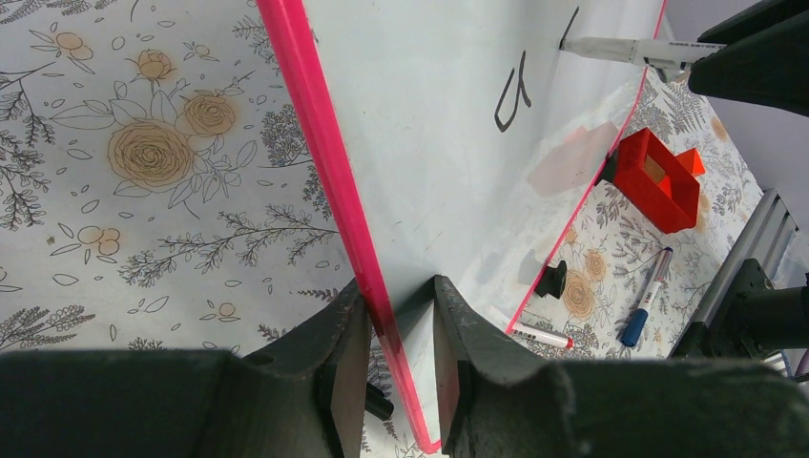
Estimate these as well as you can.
State which way the white marker at (x=664, y=54) must move sideways for it to be horizontally centred in the photo.
Answer: left
Is the claw currently positioned right of the small black stroke at (x=504, y=126)? (Y/N)
Answer: N
Up or down in the image: which way must the small black stroke at (x=504, y=126) move to reach the white marker at (x=664, y=54)?
Answer: up
